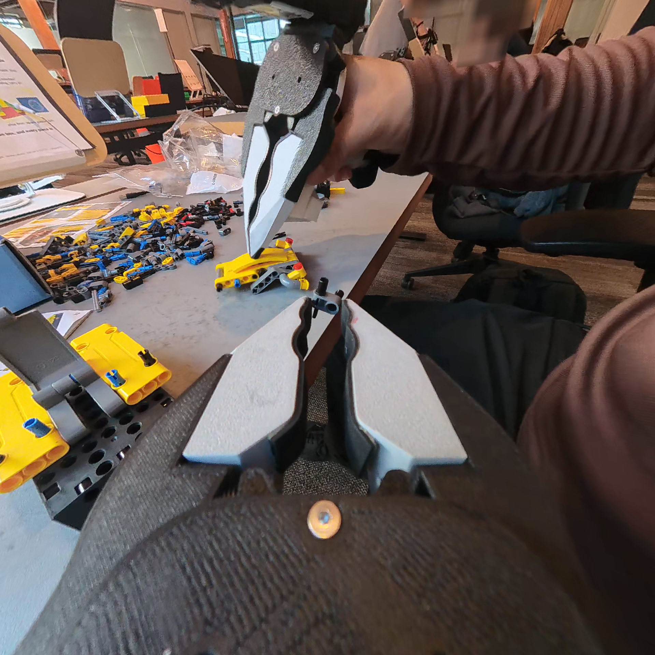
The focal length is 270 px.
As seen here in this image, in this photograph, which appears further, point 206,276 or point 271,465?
point 206,276

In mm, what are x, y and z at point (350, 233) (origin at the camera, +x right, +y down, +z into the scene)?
(29, -118, 346)

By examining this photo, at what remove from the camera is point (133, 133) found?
219.0cm

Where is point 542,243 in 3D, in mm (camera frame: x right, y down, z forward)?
(248, -97, 318)

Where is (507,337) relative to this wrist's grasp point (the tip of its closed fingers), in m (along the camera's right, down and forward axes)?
(0.199, 0.026, 0.152)

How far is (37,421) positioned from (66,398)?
20mm

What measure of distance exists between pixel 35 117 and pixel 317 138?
0.596 meters

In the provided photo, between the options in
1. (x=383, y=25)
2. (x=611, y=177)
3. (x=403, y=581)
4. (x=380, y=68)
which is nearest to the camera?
(x=403, y=581)

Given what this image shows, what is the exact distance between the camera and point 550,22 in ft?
7.819

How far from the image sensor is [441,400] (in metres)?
0.078

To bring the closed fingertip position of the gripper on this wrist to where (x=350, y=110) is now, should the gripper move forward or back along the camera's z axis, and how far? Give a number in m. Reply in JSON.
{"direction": "forward", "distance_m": 0.062}

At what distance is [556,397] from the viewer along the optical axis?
202 millimetres

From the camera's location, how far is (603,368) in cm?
16.8

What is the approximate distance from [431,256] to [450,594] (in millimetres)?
1794

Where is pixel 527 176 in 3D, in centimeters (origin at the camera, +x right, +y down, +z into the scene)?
(19.3, -14.6, 26.6)

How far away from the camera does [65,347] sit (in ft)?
0.483

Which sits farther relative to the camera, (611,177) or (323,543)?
(611,177)

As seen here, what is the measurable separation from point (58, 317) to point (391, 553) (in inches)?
12.25

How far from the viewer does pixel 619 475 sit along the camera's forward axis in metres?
0.137

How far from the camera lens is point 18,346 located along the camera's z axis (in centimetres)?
13.4

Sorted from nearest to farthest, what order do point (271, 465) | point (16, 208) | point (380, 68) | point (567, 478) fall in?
1. point (271, 465)
2. point (567, 478)
3. point (380, 68)
4. point (16, 208)

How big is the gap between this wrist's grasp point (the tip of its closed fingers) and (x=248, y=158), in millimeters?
162

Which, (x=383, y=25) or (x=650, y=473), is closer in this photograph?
(x=650, y=473)

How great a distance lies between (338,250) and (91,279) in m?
0.260

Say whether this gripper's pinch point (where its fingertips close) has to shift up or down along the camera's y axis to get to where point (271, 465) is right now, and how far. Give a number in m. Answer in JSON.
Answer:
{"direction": "down", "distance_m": 0.050}

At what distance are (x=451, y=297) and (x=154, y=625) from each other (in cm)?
145.4

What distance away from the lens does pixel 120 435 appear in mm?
127
